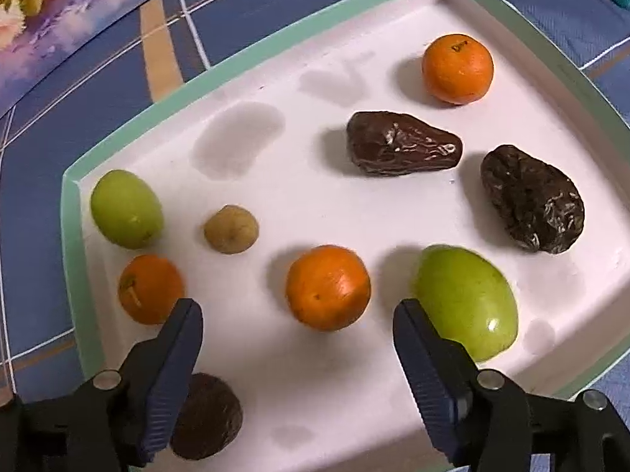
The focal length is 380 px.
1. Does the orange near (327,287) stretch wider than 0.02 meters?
Yes
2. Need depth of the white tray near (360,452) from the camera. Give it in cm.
It's 14.1 centimeters away.
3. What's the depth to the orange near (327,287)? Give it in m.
Maybe 0.146 meters.
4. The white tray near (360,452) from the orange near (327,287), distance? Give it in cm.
Roughly 7.8 centimeters in a straight line.
